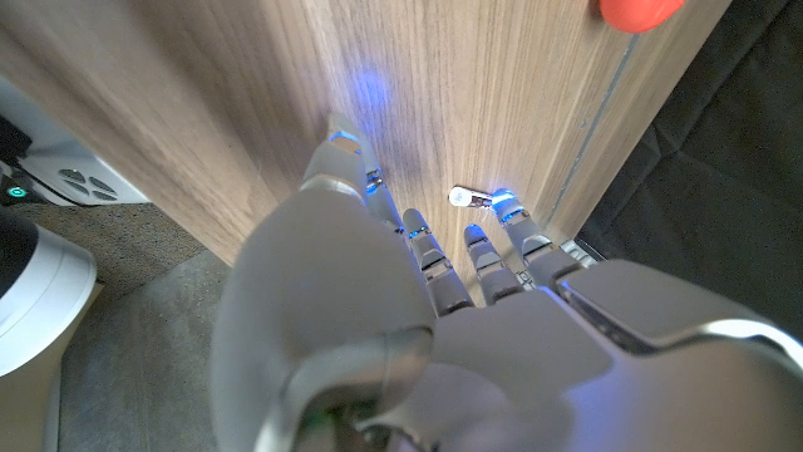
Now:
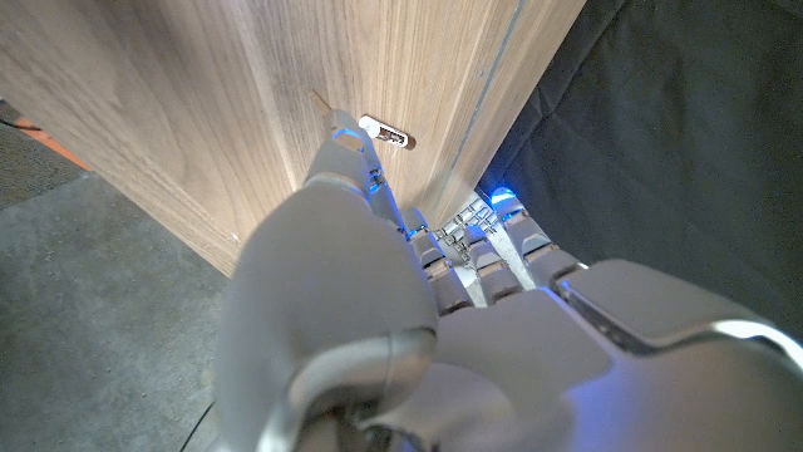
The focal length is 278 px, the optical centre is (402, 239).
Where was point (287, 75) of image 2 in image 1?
[385, 164]
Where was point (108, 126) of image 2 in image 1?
[241, 230]
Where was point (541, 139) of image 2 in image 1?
[663, 182]
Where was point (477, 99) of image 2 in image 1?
[578, 150]
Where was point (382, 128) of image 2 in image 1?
[473, 196]
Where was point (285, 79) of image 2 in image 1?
[383, 168]
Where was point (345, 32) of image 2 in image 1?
[440, 116]
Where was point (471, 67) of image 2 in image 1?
[571, 120]
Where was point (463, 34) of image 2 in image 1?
[563, 91]
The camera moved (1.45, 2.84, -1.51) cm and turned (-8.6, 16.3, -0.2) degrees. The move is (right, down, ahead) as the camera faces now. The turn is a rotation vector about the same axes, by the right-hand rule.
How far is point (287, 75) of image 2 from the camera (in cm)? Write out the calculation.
Match in image 1: (385, 164)
Lens distortion: small, but non-square pixels can throw off triangulation
Estimated depth ≈ 21.1 cm
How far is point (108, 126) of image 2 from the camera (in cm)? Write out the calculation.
Match in image 1: (241, 230)
Lens distortion: small, but non-square pixels can throw off triangulation
Estimated depth ≈ 15.8 cm
